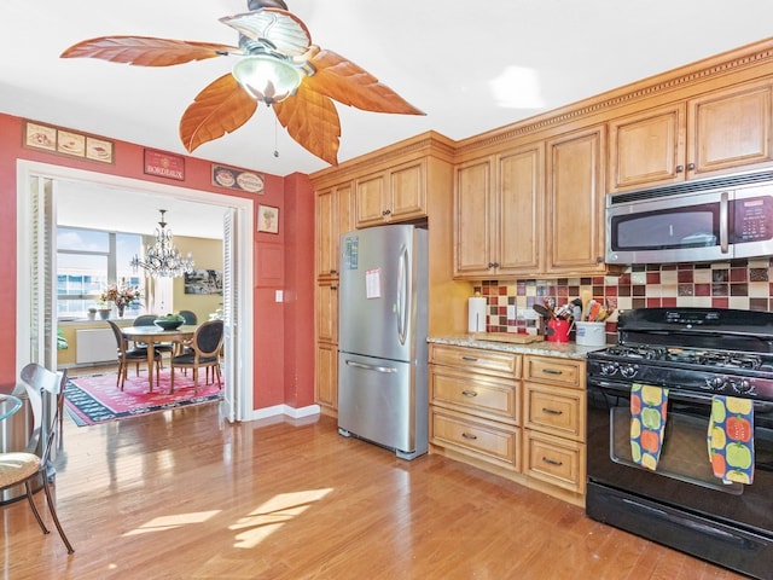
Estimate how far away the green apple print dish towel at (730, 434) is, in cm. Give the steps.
Endpoints: (730, 396), (730, 484)
Real size ≈ 36.6 cm
Size in pixels = 484 − 396 = 88 px
Focal length ≈ 420 px
Depth = focal length × real size ÷ size in pixels = 420 × 36.6 ÷ 88 = 174.7 cm
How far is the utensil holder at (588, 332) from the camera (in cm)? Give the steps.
Endpoints: (575, 334), (605, 334)
Real size ≈ 18.7 cm
Size in pixels = 605 − 575 = 30 px
Depth = focal length × real size ÷ size in pixels = 420 × 18.7 ÷ 30 = 261.8 cm
